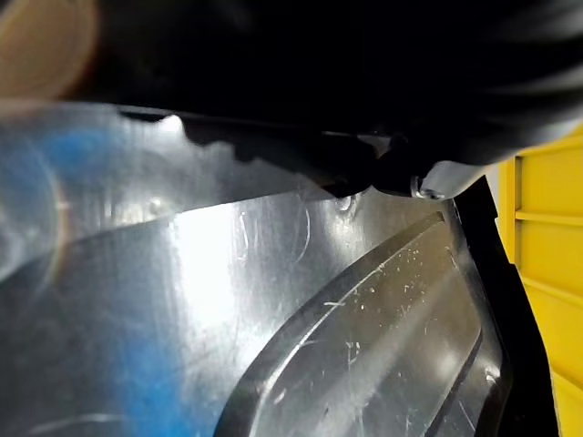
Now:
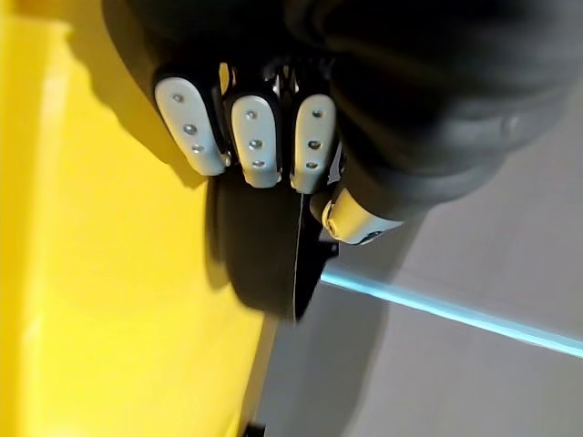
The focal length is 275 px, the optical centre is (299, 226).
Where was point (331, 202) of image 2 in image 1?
on the gripper
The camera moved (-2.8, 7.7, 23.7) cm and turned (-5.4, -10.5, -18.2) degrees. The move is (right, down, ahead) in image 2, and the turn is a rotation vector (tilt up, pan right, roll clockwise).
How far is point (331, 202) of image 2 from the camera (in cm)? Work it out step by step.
In image 1: it moves with the camera, so can't triangulate
Estimated depth ≈ 9.8 cm
